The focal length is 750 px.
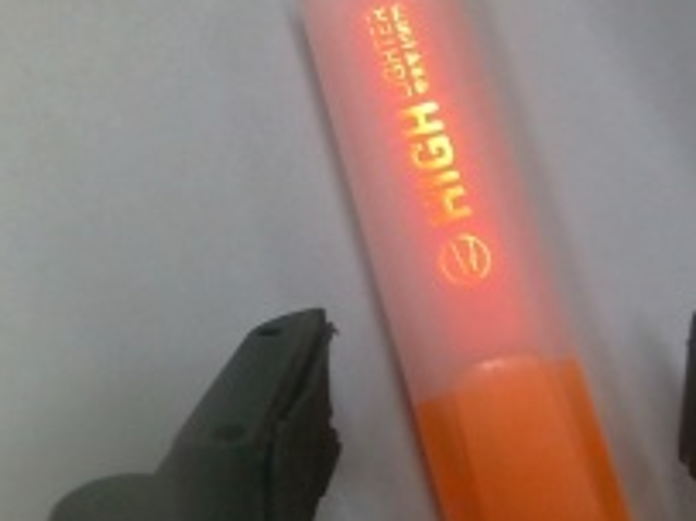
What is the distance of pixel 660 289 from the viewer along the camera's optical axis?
112 mm

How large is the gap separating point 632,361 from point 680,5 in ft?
0.21

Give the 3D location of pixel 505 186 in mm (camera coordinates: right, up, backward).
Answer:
(24, 11, -109)

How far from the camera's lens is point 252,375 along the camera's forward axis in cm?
7.9

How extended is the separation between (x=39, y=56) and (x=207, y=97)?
0.106ft

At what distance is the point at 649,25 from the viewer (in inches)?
4.98

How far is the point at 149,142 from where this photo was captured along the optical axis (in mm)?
134

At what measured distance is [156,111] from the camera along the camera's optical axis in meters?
0.14

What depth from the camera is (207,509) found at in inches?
2.64

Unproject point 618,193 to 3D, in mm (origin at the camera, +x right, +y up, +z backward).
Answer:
(44, 11, -118)

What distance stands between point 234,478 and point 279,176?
70mm

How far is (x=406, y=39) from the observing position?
0.12 meters

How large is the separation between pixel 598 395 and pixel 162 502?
7.0 centimetres

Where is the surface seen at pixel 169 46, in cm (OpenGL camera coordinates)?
(-3.1, 3.7, -13.9)

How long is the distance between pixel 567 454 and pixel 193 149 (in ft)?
0.26

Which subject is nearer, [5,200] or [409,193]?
[409,193]

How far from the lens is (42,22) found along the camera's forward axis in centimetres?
14.5

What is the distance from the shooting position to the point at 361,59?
0.385 ft

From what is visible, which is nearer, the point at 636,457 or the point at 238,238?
the point at 636,457

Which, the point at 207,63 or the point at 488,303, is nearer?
the point at 488,303

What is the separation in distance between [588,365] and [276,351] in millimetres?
52
